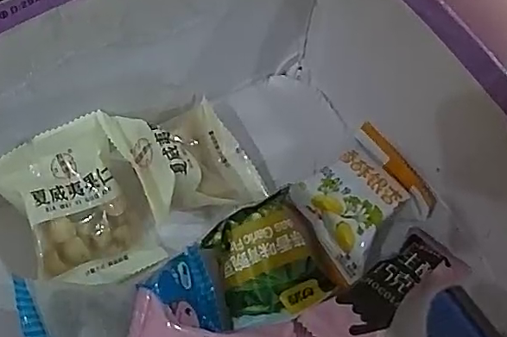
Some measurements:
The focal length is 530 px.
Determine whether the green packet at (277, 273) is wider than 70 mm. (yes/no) no
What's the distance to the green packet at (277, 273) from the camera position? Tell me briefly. The depth is 238 mm.
